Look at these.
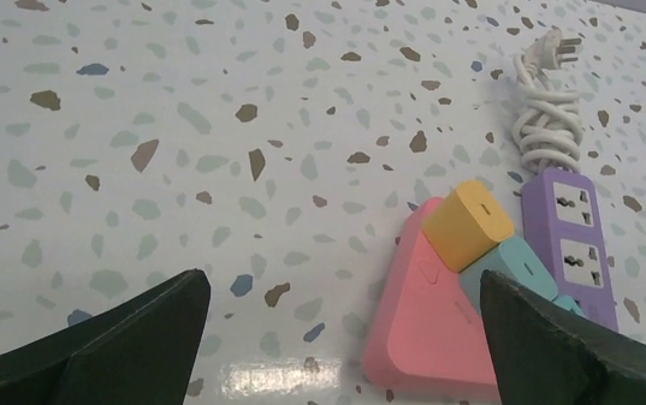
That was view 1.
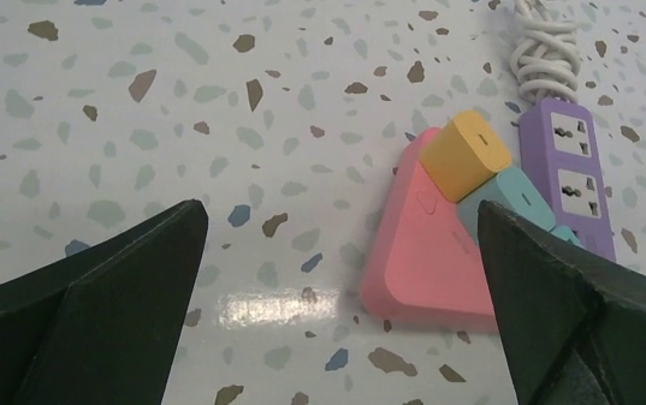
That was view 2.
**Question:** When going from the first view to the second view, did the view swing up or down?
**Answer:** down

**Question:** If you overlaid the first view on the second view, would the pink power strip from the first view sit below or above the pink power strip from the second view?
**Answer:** below

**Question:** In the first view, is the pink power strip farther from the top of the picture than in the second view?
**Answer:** yes

